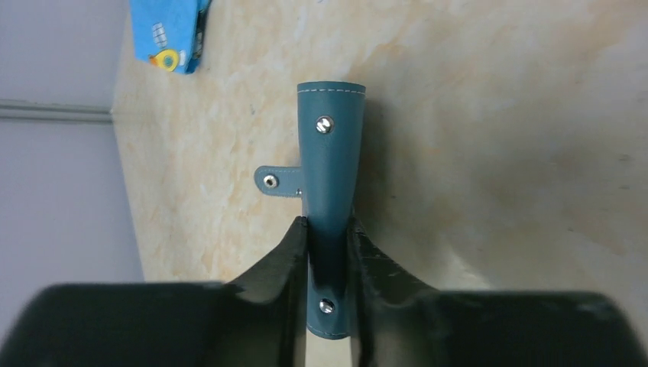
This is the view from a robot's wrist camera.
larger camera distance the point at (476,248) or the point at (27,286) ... the point at (27,286)
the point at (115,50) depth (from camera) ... 62 centimeters
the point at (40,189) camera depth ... 62 centimeters
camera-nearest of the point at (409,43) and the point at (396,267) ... the point at (396,267)
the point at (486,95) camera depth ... 13 centimeters
